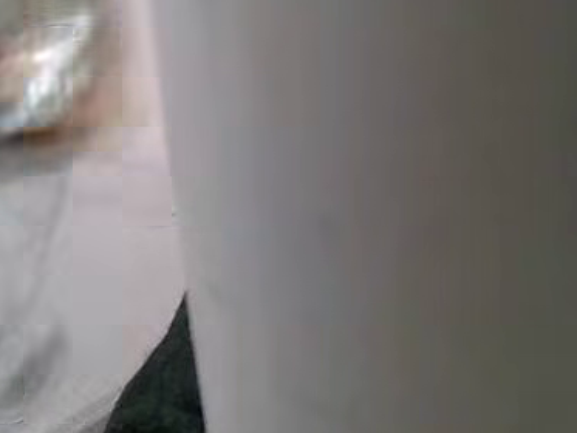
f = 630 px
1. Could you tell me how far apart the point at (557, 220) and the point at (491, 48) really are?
approx. 13 millimeters
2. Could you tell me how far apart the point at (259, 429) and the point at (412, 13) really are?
approx. 42 millimeters
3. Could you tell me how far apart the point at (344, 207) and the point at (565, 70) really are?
approx. 18 millimeters
